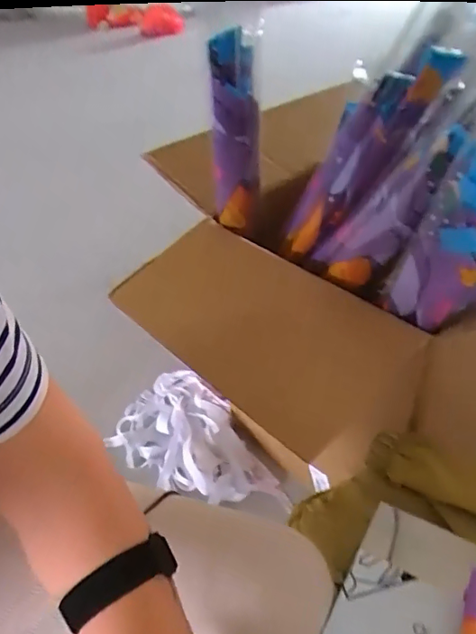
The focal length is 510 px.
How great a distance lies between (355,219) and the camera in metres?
0.658

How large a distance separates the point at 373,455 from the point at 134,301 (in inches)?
17.18

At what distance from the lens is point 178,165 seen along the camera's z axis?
2.690 ft

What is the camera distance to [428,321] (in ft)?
1.855

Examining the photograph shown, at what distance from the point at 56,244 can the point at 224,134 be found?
0.752 metres

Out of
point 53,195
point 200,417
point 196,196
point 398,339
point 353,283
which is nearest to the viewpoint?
point 398,339

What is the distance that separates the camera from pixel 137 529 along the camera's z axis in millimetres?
317

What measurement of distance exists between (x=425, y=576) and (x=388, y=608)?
0.041m

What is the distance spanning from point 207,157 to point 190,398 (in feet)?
1.773

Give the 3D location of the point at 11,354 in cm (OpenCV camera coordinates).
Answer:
(-12.4, 2.0, 27.7)

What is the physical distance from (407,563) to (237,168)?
51.2cm

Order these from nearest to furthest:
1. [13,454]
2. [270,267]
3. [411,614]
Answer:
[13,454] → [411,614] → [270,267]

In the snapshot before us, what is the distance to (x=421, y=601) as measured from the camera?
0.397 m

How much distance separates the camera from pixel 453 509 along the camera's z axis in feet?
1.697

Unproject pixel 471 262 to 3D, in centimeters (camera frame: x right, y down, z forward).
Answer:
(23.5, -5.5, 51.1)

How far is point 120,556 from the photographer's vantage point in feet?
1.015

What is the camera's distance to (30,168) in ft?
3.796

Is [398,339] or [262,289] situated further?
[262,289]

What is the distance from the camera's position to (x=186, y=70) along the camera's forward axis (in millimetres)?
694

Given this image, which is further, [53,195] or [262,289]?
[53,195]

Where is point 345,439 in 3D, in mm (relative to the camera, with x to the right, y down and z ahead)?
(149, 170, 702)

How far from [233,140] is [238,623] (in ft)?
1.760
